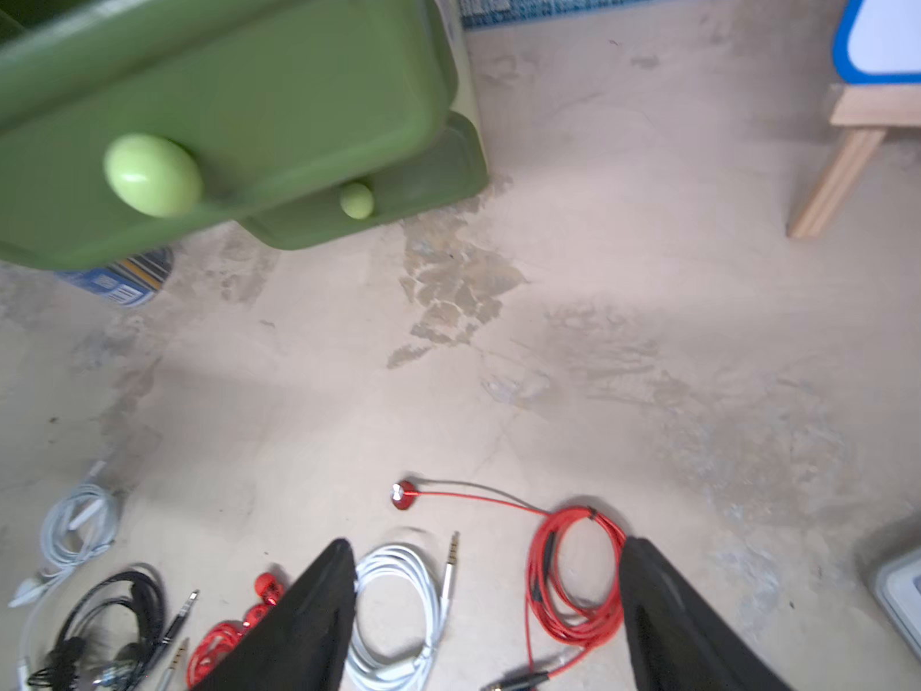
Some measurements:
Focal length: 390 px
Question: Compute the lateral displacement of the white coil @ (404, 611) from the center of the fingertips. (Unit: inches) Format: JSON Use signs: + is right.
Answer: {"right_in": -2.0}

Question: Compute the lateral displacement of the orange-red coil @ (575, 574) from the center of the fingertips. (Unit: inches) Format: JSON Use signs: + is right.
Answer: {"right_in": 1.9}

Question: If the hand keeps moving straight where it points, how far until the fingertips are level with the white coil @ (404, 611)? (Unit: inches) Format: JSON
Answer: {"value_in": 3.0}

